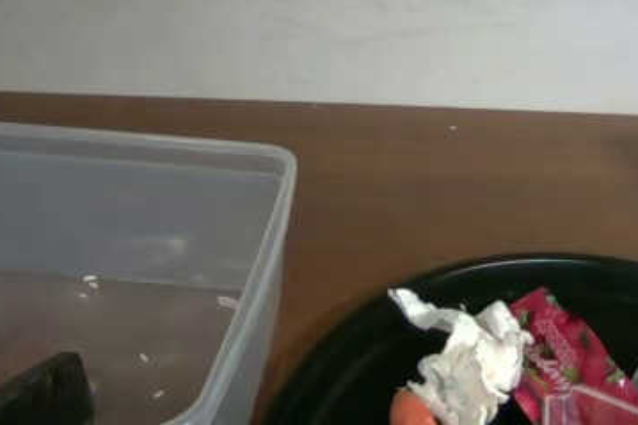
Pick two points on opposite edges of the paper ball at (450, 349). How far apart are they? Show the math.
True span ≈ 5.8 cm
Edge pixels: (419, 372), (507, 309)
Span in the image = √((507 − 419)² + (372 − 309)²) = 108 px
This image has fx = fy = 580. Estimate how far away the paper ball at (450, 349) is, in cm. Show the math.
Distance = focal length × true span / span in the image = 580 × 5.8 / 108 = 31.1 cm
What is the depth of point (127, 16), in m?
0.575
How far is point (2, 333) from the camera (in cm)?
32.8
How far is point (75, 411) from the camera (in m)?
0.091
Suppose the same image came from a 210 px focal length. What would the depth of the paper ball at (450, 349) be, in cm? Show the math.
Distance = focal length × true span / span in the image = 210 × 5.8 / 108 = 11.3 cm
